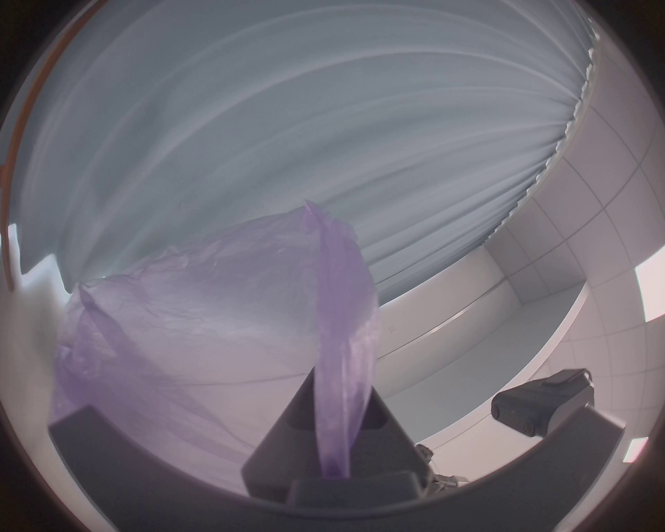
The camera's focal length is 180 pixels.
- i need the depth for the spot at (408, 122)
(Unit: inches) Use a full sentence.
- Looking through the camera, the spot at (408, 122) is about 12.7in away.
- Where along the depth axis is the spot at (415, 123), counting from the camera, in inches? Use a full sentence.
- The spot at (415, 123) lies at roughly 12.9in from the camera.
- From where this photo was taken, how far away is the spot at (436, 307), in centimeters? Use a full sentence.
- From where the picture was taken, the spot at (436, 307) is about 206.1cm away.
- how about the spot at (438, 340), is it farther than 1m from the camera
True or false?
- true
